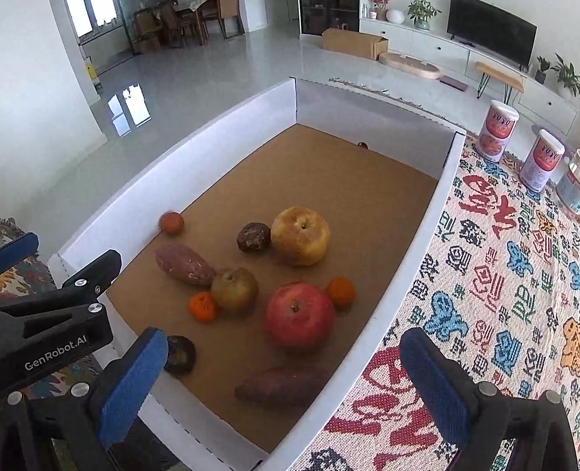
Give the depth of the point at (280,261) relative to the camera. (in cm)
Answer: Roughly 31.6 centimeters.
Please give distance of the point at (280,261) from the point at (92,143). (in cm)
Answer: Approximately 189.7 centimeters.
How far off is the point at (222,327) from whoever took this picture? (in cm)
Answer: Somewhere near 27.0 centimeters.
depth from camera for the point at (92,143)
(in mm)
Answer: 1468 millimeters from the camera.
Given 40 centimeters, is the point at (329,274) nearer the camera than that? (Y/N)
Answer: Y
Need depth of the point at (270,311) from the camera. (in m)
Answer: Looks like 0.229 meters.
